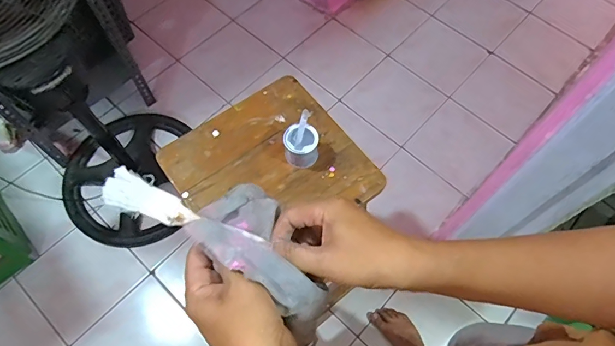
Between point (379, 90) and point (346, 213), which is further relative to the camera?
point (379, 90)

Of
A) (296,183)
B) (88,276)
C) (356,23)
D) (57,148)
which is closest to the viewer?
(296,183)

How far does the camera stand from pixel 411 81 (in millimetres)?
1695

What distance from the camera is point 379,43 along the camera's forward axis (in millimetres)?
1884

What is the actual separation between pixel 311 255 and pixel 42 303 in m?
1.298

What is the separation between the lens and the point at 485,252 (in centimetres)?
33.8

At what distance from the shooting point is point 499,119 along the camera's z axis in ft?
6.121

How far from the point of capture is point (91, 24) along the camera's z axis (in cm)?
128.5

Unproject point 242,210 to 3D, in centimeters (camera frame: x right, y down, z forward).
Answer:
(-5.8, 3.3, 38.2)

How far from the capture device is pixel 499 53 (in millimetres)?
1829

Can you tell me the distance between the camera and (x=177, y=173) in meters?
0.742

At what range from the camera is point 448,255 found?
1.109 ft

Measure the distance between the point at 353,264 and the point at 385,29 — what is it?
1738mm

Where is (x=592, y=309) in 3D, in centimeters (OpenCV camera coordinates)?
(22.1, 10.5, 33.4)

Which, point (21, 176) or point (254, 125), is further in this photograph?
point (21, 176)

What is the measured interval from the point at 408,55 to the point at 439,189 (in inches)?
27.24

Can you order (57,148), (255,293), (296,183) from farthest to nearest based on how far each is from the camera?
(57,148)
(296,183)
(255,293)

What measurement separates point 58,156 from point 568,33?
81.35 inches

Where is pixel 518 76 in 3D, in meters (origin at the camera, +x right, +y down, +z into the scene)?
(0.850, -0.388, 1.739)

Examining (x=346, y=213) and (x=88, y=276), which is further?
(x=88, y=276)

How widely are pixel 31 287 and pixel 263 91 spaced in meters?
1.041

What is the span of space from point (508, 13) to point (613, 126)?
1.530m

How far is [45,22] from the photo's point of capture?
85.9 centimetres
